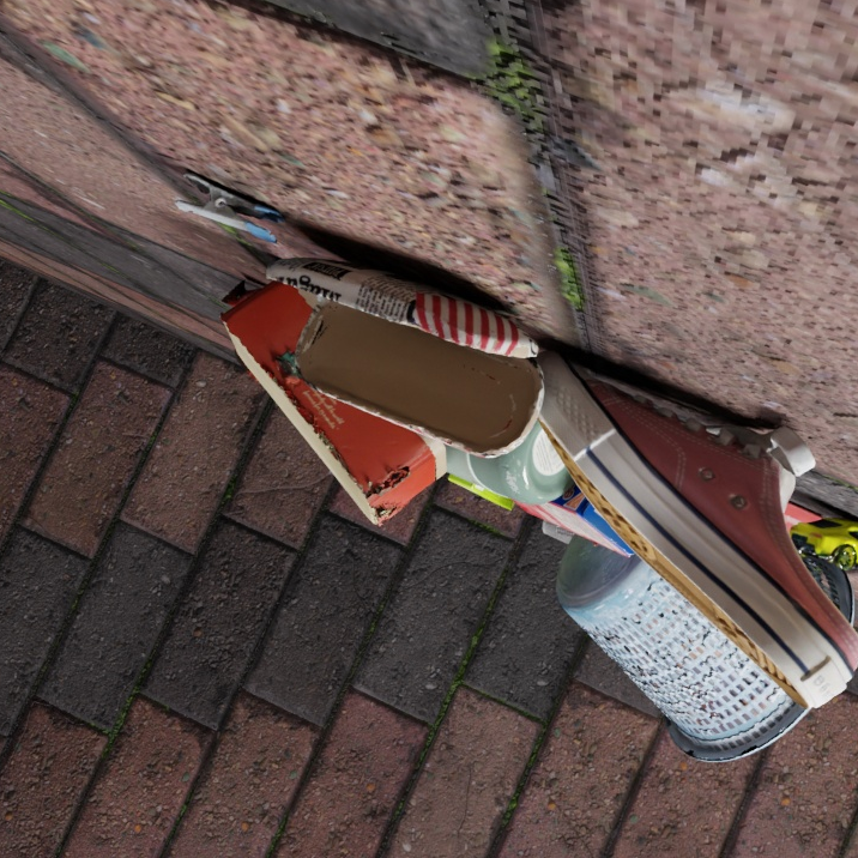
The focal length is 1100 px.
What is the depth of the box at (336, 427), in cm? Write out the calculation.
Edges: (237, 286), (414, 497)
Physical size: about 18.6 cm
Size in the image = sqrt((414 - 237)^2 + (497 - 286)^2) = 275 px
Depth = focal length * physical size / size in the image = 1100 * 18.6 / 275 = 74.4 cm
